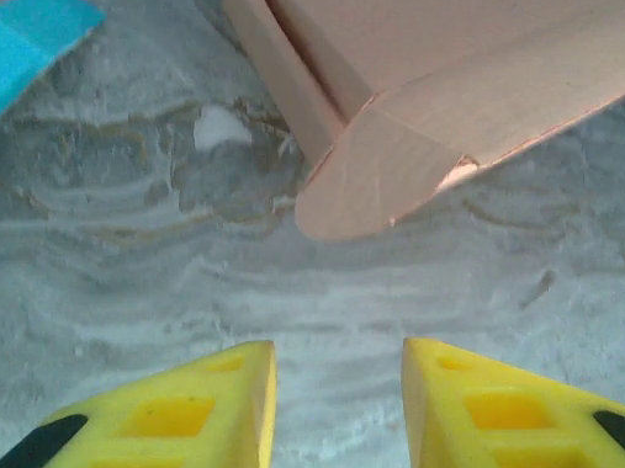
Question: In your own frame, how far and which ways do you need to move to touch the paper box at (x=461, y=12), in cm?
Answer: Right: 3 cm, up: 6 cm, forward: 7 cm.

